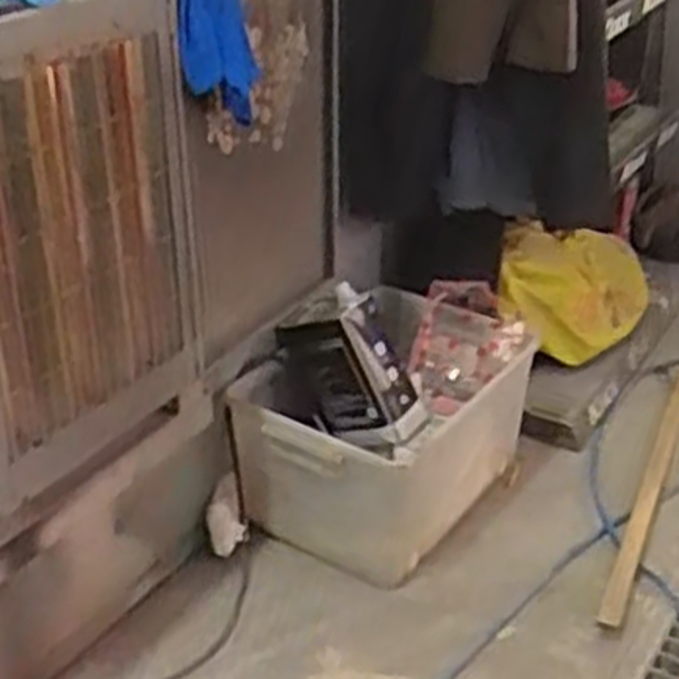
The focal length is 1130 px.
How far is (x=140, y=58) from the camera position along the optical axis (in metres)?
1.433

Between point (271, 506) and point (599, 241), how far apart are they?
3.579 ft

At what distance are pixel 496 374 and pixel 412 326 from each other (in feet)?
0.642

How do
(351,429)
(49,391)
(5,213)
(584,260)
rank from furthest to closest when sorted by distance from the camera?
(584,260)
(351,429)
(49,391)
(5,213)

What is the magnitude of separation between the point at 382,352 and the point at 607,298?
2.386ft

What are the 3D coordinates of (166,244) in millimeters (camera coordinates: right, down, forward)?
(-245, -134, 1602)

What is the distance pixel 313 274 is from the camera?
193.8 centimetres

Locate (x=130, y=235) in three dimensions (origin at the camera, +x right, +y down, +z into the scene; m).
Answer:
(-0.280, -0.139, 1.510)

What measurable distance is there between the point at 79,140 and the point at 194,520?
0.993 meters

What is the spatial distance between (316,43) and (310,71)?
0.049 meters

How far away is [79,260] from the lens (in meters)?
1.432

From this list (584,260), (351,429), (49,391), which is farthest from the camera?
(584,260)

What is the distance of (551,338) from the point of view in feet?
8.270

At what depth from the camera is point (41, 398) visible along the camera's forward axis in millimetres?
1479

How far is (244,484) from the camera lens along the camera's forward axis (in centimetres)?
212.7

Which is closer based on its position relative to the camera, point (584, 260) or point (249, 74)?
point (249, 74)

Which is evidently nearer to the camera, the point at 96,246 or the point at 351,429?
the point at 96,246

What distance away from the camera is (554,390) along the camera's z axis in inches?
111.35

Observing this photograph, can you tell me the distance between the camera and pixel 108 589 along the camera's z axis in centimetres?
197.5

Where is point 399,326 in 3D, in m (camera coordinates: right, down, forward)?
(0.122, -0.027, 2.314)

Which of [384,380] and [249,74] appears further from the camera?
[384,380]

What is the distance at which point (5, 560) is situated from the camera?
160.0 centimetres

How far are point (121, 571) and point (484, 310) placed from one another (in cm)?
86.3
